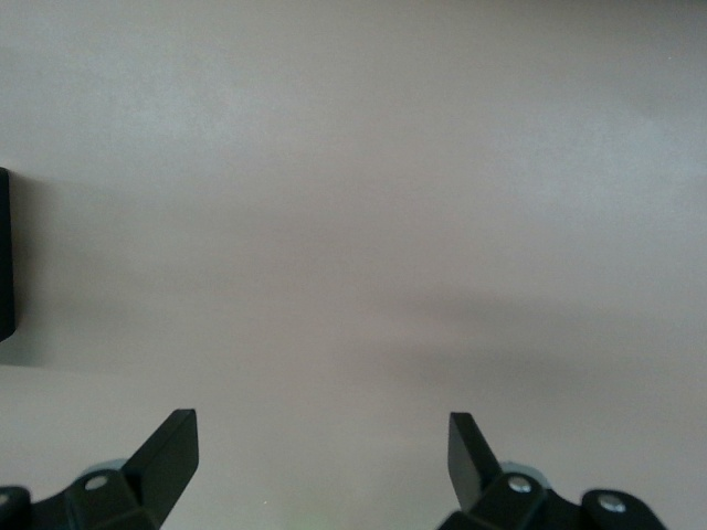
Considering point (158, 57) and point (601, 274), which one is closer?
point (158, 57)

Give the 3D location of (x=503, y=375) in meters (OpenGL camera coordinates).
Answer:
(0.206, -0.154, -0.598)

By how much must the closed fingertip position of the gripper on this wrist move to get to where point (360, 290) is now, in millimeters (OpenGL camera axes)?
(17, 27, -410)

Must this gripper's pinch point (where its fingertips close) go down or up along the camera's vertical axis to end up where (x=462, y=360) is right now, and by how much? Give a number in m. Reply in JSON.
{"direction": "down", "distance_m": 0.071}

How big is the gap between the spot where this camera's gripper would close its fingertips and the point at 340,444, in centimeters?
48.5

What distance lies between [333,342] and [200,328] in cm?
18.0

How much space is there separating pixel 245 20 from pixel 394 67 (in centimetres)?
19.0

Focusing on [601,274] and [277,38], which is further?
[601,274]

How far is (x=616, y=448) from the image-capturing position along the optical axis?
62.1cm

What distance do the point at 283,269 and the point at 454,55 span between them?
1.139ft

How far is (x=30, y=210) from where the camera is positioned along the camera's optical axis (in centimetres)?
54.4

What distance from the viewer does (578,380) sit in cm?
60.3

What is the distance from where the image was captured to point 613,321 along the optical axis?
591mm

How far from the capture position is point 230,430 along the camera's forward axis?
1.970ft

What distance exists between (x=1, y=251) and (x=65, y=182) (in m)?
0.11

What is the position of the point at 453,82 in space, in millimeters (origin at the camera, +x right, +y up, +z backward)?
(122, 232, -534)

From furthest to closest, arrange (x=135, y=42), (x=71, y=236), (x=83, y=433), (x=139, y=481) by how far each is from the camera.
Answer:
(x=83, y=433)
(x=71, y=236)
(x=135, y=42)
(x=139, y=481)

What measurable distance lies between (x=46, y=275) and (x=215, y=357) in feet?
0.80

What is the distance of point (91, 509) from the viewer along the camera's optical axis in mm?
97

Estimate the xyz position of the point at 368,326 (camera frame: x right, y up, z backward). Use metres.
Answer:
(0.016, -0.081, -0.582)

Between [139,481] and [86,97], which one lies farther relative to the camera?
[86,97]

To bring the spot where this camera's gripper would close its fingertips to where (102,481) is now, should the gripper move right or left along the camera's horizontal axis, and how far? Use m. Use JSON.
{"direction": "left", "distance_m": 0.062}

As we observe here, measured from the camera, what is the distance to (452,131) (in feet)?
1.78

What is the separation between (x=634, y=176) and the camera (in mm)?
559

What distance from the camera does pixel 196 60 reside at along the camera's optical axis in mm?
521

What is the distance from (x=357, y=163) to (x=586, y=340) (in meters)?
0.40

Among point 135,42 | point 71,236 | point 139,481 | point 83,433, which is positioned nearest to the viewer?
point 139,481
